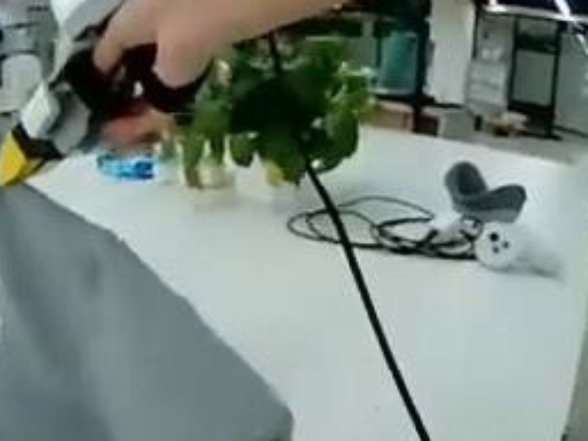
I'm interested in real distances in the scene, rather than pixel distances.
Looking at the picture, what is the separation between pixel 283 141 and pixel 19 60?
316.0cm

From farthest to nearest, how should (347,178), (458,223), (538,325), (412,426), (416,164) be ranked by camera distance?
(416,164), (347,178), (458,223), (538,325), (412,426)

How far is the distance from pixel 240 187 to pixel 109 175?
304mm

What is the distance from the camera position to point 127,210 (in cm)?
80.5

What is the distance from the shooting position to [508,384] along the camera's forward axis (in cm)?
40.5

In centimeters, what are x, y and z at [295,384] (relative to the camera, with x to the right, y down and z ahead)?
(0.1, 13.9, 39.8)

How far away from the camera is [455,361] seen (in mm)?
440

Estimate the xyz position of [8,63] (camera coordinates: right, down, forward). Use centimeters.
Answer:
(-209.9, -117.0, 301.6)

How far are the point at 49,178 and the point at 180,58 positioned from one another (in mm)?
865

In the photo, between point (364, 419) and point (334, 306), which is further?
point (334, 306)

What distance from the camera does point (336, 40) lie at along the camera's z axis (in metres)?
0.819

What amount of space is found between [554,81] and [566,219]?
6.017 meters

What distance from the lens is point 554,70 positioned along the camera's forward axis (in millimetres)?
5751

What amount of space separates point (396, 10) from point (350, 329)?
1.905 meters

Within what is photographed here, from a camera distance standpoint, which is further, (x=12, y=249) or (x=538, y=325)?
(x=538, y=325)

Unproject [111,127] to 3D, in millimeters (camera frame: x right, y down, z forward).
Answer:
(-126, -65, 316)

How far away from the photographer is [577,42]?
5496 mm

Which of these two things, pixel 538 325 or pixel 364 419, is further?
pixel 538 325

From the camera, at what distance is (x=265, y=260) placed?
64.1cm

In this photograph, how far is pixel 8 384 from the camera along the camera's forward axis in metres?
0.331

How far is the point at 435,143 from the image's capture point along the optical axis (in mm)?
1733

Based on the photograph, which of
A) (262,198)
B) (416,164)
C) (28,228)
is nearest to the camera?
(28,228)

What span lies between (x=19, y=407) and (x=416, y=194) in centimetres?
87.4
